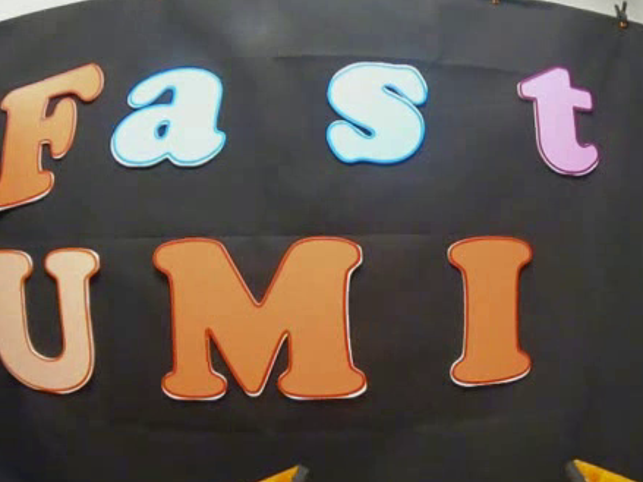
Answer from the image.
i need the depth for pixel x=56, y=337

29.6 in

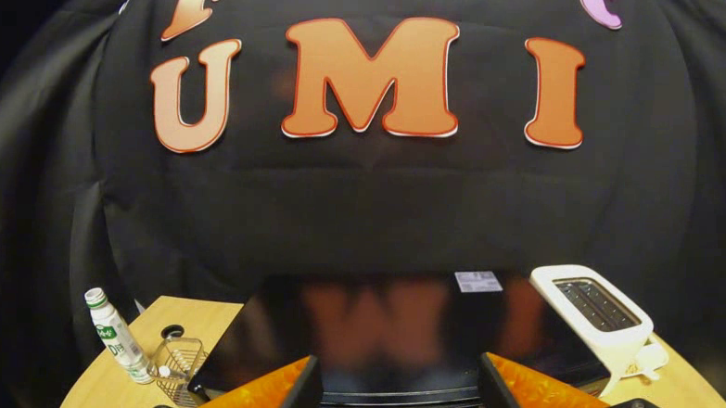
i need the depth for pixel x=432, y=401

5.6 in

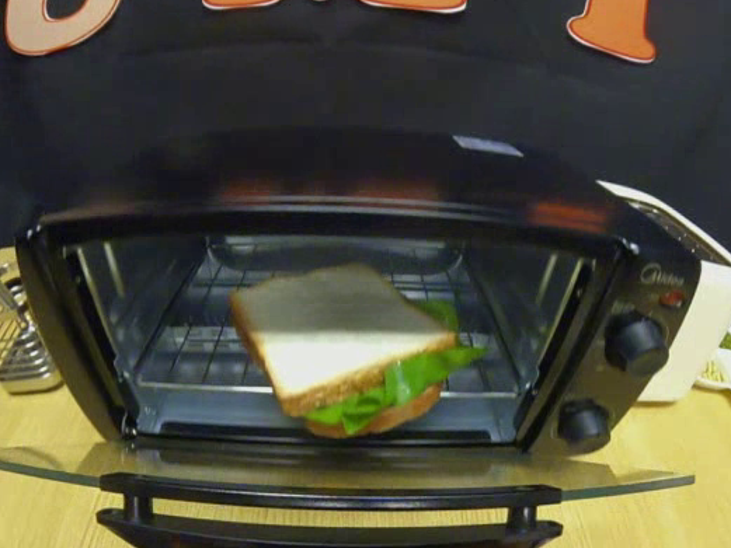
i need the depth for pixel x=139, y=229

6.8 in

